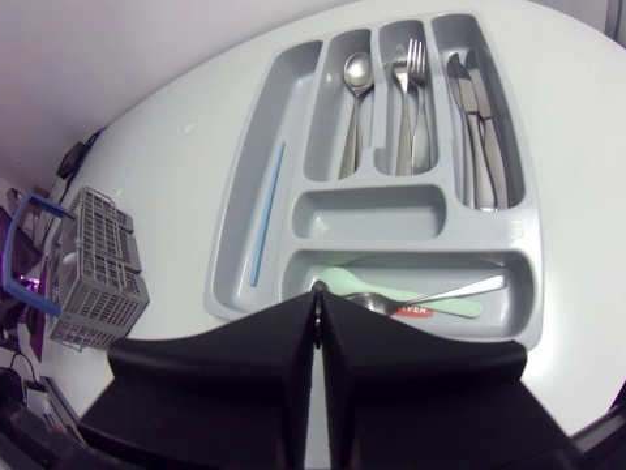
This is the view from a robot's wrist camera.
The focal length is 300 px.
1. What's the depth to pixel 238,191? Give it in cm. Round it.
31 centimeters
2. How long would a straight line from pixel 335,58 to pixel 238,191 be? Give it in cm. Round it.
21 centimeters
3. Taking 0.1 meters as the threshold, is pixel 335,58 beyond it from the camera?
yes
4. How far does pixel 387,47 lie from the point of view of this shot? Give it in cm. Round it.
29 centimeters
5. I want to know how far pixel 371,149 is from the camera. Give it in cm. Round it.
24 centimeters
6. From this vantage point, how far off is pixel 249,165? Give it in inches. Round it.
13 inches
